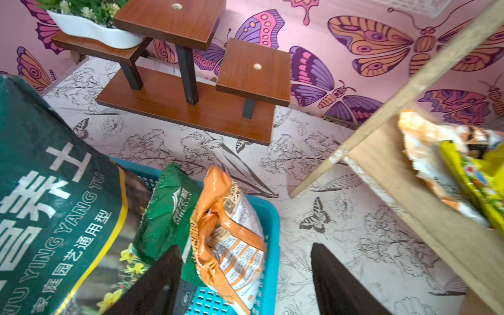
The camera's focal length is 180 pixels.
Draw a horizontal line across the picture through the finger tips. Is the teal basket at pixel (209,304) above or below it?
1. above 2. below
2

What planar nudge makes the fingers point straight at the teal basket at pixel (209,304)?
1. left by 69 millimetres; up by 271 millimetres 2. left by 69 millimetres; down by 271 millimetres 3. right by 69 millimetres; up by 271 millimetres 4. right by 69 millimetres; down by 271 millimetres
2

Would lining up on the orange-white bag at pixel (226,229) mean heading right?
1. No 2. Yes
1

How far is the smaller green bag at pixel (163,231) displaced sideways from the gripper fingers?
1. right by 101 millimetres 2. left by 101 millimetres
2

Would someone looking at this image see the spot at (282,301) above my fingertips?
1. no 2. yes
1

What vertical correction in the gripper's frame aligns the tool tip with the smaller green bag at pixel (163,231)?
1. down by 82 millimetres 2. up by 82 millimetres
1

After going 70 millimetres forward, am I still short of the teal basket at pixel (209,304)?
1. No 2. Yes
2

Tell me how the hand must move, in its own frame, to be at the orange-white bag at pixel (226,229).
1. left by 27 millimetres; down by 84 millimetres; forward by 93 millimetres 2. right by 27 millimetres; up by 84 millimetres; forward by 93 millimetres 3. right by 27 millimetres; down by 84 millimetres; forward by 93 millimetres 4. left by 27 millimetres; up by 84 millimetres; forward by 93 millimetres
1

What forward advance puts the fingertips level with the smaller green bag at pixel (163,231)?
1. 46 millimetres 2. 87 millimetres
2

